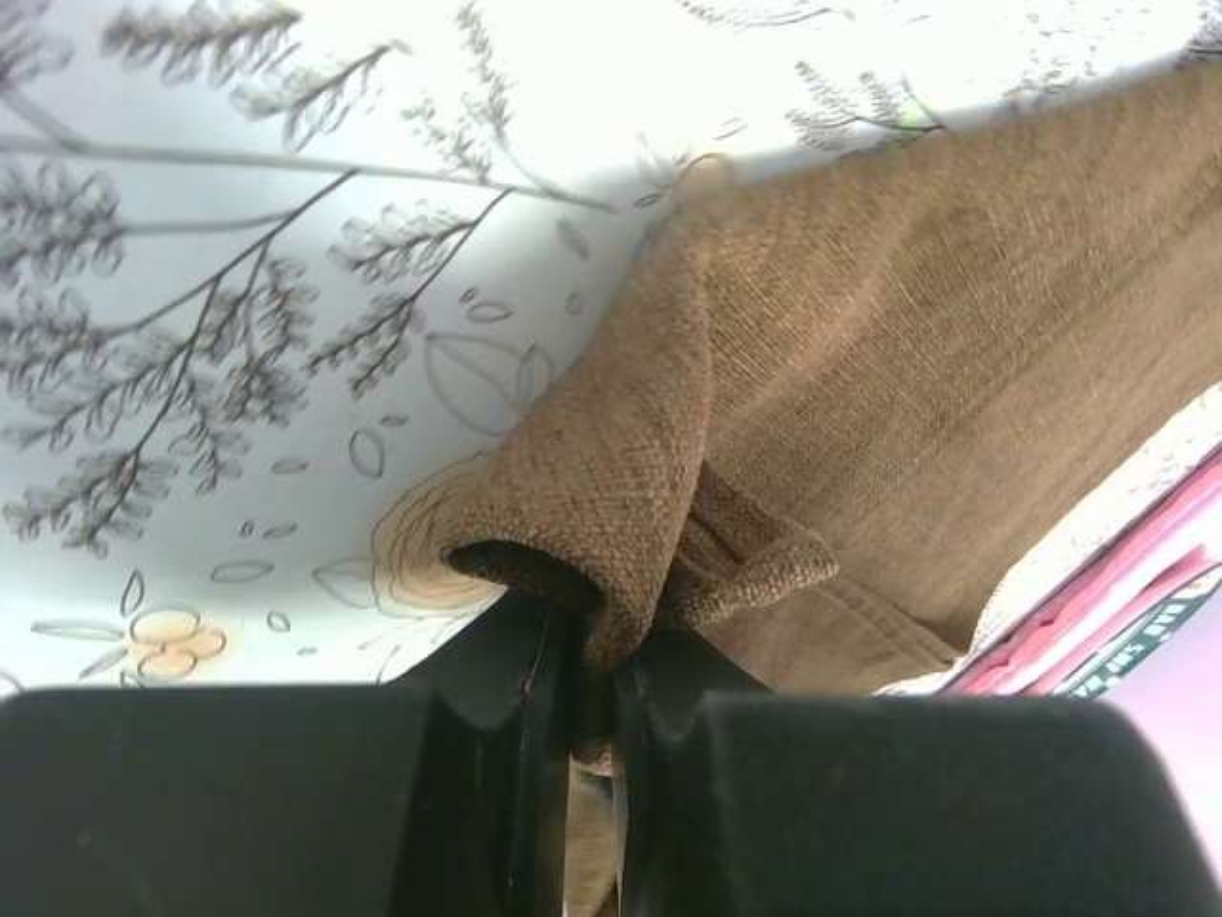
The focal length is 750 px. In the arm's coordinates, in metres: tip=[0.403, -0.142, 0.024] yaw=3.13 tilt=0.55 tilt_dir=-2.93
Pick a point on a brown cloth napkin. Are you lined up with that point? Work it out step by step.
Brown cloth napkin: pixel (875, 363)
Going straight down, the gripper lands at: (578, 542)
Offset right in the picture: about 0.071 m
Offset up in the picture: about 0.021 m
Picture right, in the arm's axes = (cos(yaw), sin(yaw)) = (cos(3.13), sin(3.13)) = (-1.000, 0.012)
Picture up, in the arm's axes = (-sin(yaw), cos(yaw)) = (-0.012, -1.000)
Move = offset right * picture right + offset up * picture up = 0.071 * (-1.000, 0.012) + 0.021 * (-0.012, -1.000) = (-0.071, -0.020) m
Target = tip + move = (0.403, -0.142) + (-0.071, -0.020) = (0.332, -0.162) m
Length of the move = sqrt((-0.071)^2 + (-0.020)^2) = 0.074 m
Lined up (within 0.02 m)? 0.074 >= 0.02, so no
